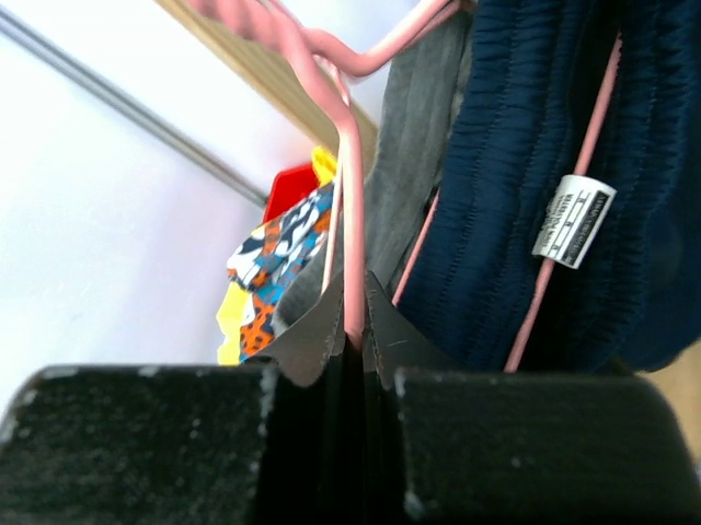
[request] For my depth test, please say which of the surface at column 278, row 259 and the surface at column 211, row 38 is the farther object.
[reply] the surface at column 278, row 259
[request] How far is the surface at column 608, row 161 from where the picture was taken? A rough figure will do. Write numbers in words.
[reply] sixteen centimetres
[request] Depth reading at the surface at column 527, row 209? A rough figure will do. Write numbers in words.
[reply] sixteen centimetres
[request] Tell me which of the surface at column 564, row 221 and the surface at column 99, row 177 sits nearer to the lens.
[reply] the surface at column 564, row 221
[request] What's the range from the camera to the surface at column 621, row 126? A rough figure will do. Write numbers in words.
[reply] fifteen centimetres
